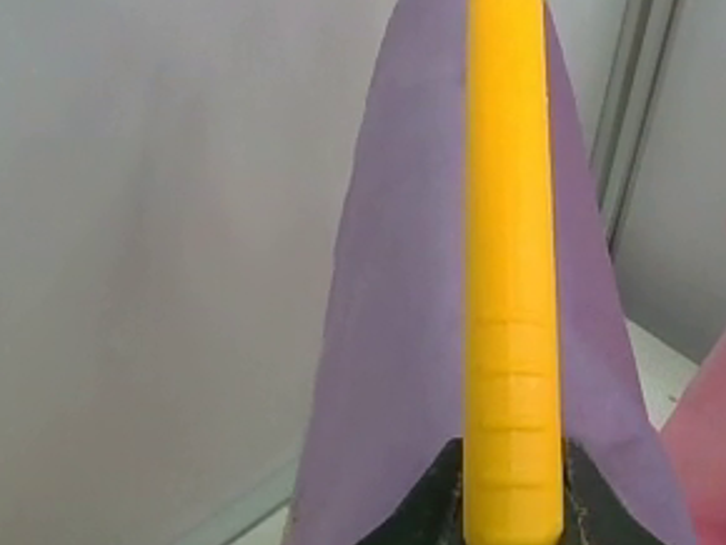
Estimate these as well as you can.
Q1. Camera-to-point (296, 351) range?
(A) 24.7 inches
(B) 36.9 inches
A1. (A)

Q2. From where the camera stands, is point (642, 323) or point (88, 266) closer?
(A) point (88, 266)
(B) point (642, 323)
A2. (A)

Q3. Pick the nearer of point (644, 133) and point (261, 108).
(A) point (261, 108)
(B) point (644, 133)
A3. (A)

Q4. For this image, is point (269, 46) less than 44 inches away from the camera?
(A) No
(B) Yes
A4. (B)

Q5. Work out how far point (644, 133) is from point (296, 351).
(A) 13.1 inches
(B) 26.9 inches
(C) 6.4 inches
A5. (A)

